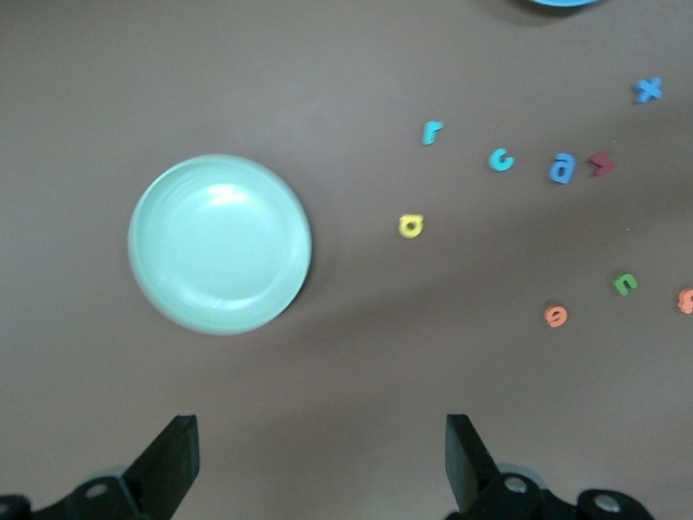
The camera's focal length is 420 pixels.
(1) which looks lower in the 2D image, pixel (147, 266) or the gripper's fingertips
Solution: the gripper's fingertips
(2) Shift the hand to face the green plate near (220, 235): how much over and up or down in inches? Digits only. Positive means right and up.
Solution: -5.5, +2.7
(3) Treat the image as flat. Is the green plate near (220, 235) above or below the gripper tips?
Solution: above
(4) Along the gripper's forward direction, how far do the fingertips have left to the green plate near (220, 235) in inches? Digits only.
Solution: 12.8
